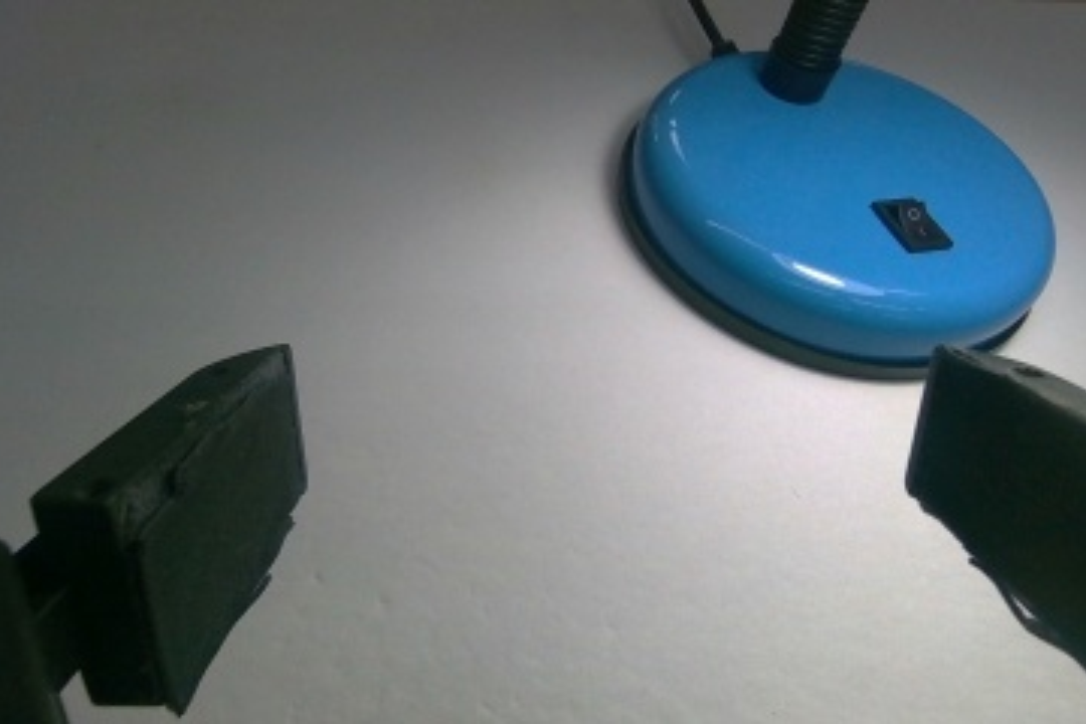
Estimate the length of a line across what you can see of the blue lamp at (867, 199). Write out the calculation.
Actual span ≈ 12.8 cm
Endpoints: (658, 100), (1042, 283)
Span in pixels = √((1042 − 658)² + (283 − 100)²) = 425 px
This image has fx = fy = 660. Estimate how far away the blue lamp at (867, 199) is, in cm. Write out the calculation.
Depth = focal length × actual span ÷ span in pixels = 660 × 12.8 ÷ 425 = 19.9 cm
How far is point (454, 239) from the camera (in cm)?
20.4
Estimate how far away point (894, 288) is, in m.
0.179
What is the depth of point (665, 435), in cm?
17.0
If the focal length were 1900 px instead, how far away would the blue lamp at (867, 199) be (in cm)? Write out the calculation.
Depth = focal length × actual span ÷ span in pixels = 1900 × 12.8 ÷ 425 = 57.2 cm
